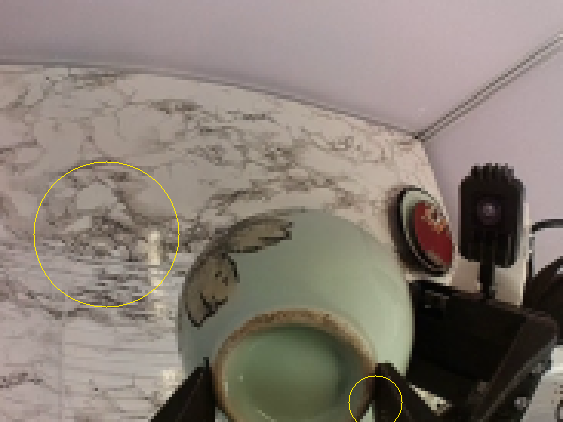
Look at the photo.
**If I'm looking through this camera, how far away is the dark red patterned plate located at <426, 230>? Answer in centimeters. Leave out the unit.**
64.8

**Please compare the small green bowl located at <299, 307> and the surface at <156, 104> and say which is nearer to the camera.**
small green bowl located at <299, 307>

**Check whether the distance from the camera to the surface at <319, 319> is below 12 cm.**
yes

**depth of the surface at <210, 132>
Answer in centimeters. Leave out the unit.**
50.0

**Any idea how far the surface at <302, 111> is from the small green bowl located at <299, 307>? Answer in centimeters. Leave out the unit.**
60.0

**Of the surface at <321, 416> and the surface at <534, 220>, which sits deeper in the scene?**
surface at <534, 220>

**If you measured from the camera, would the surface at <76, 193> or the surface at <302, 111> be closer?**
surface at <76, 193>

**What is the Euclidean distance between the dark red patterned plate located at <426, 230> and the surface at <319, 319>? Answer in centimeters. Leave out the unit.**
64.2

